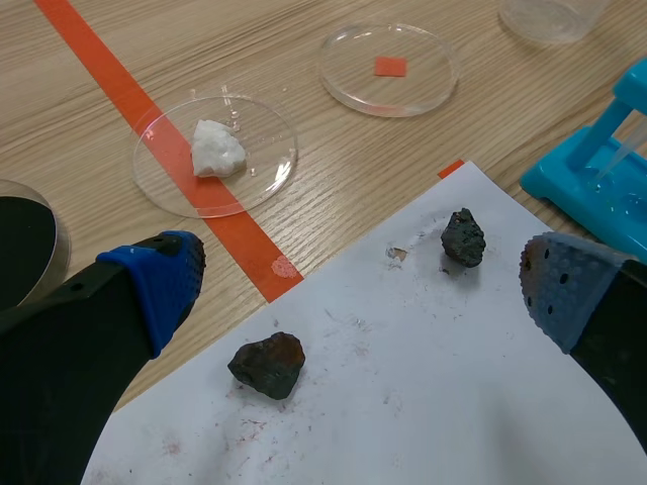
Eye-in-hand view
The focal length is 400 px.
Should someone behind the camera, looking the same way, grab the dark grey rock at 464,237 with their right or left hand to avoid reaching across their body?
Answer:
right
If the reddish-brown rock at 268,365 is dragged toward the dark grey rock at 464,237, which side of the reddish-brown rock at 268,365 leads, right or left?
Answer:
right
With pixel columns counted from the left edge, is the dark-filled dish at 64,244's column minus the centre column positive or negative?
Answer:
negative
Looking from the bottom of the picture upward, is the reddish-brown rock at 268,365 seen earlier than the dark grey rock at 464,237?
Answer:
yes
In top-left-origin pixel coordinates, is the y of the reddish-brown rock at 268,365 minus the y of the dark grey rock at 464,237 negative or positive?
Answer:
positive
